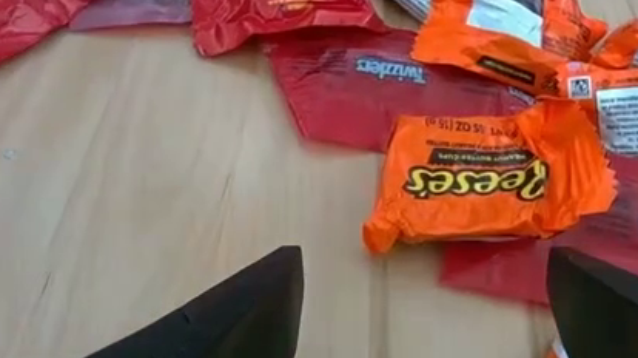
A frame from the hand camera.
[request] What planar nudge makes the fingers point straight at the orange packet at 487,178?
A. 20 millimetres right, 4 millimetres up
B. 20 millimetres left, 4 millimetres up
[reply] A
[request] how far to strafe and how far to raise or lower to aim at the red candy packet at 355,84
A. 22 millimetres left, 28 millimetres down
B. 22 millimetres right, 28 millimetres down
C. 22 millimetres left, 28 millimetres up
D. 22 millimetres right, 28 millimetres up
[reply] C
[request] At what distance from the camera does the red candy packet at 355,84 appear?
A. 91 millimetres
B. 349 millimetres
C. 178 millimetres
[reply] C
